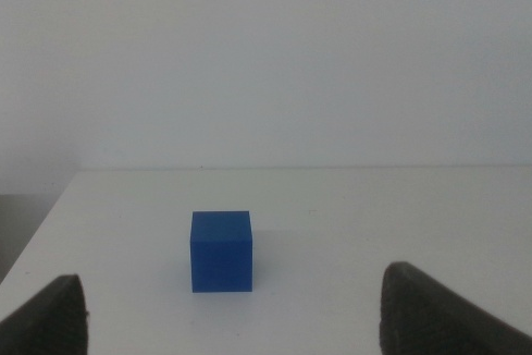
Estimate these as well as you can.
Question: how far from the blue cube are the gripper tips right now
Answer: approx. 11.8in

